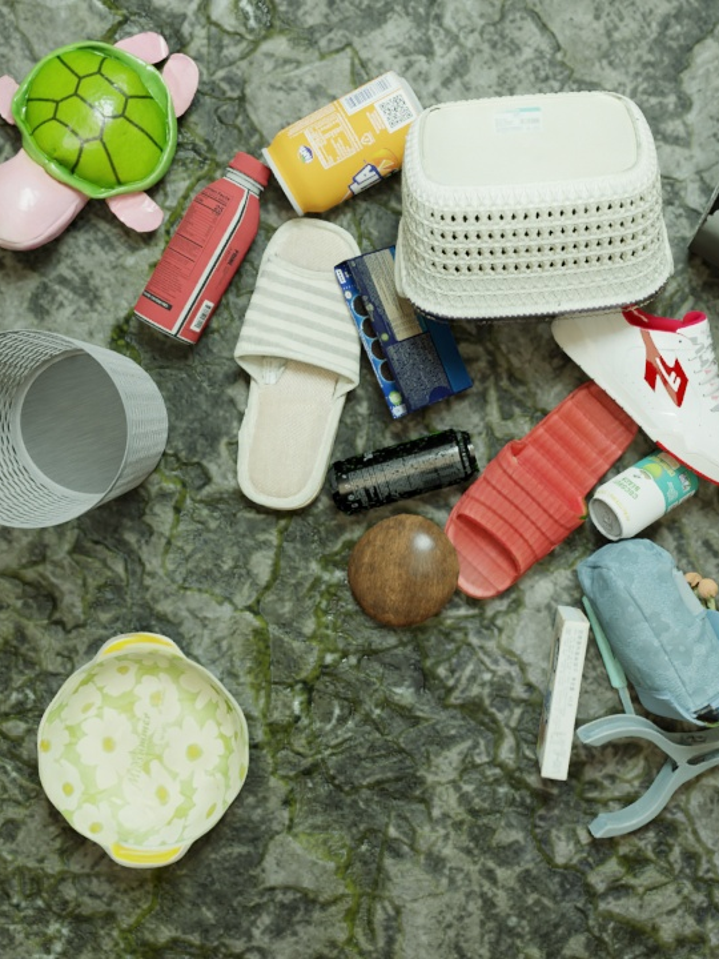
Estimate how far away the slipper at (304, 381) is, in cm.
113.2
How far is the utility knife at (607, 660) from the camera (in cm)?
119.5
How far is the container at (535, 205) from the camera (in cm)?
105.5
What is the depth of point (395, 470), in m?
1.116
